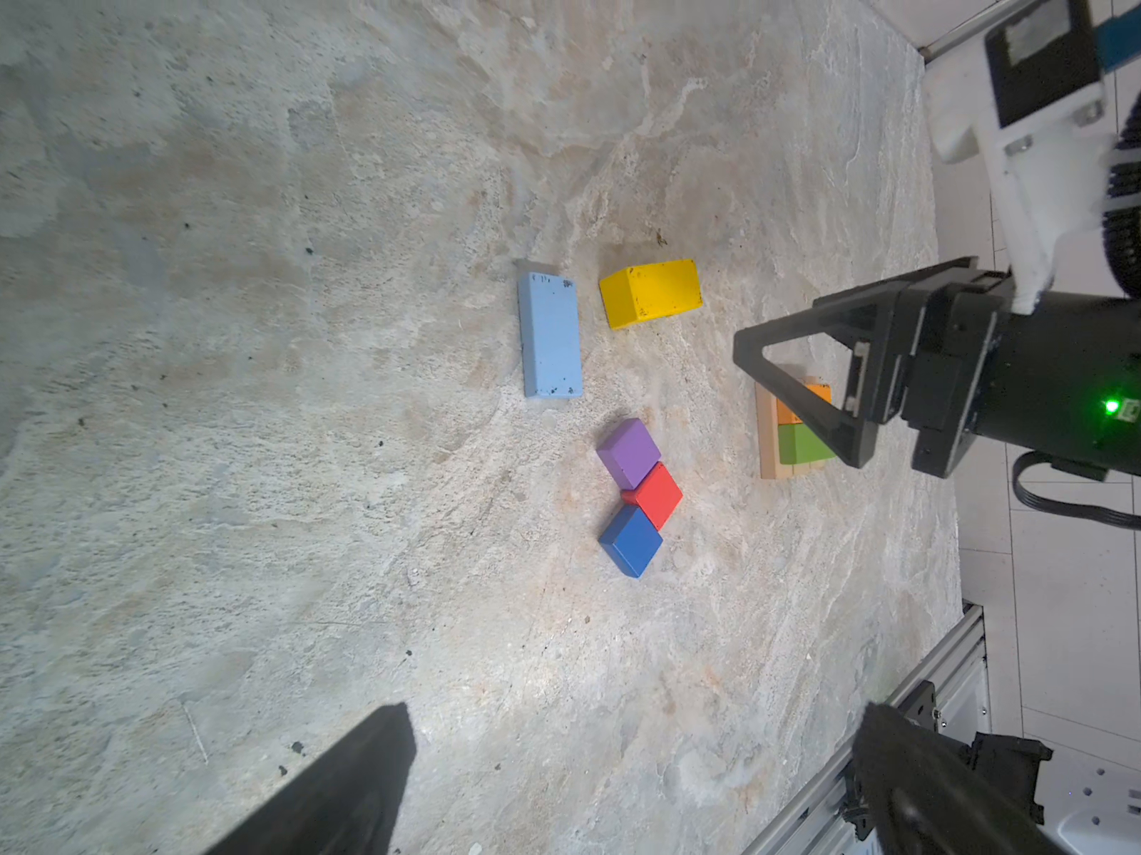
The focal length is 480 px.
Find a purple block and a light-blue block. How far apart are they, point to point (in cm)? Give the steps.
Purple block: at (627, 452), depth ~ 28.9 cm
Light-blue block: at (547, 295), depth ~ 25.6 cm
Difference in the image plane ~ 9.0 cm
Depth difference = 28.9 - 25.6 = 3.3 cm
Distance = sqrt(difference in the image plane**2 + depth difference**2) = sqrt(9.0**2 + 3.3**2) = 9.6 cm
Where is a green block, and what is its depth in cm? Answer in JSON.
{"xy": [799, 443], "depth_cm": 37.9}
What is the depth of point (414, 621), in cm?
22.5
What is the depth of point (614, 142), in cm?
30.4
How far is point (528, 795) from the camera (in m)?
0.259
